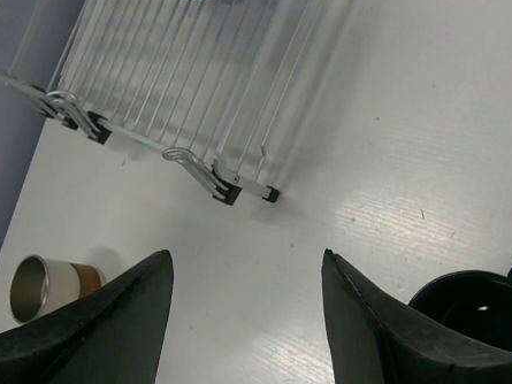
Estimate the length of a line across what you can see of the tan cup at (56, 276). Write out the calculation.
Actual span ≈ 8.9 cm
Endpoints: (10, 298), (82, 264)
Apparent span = √((82 - 10)² + (298 - 264)²) = 80 px
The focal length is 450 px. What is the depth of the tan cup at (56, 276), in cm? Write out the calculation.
Distance from the camera = focal length × actual span / apparent span = 450 × 8.9 / 80 = 50.1 cm
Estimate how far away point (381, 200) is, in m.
0.390
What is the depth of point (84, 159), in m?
0.637
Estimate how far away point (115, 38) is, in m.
0.658
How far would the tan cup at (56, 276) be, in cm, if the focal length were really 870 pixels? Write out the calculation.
Distance from the camera = focal length × actual span / apparent span = 870 × 8.9 / 80 = 96.8 cm
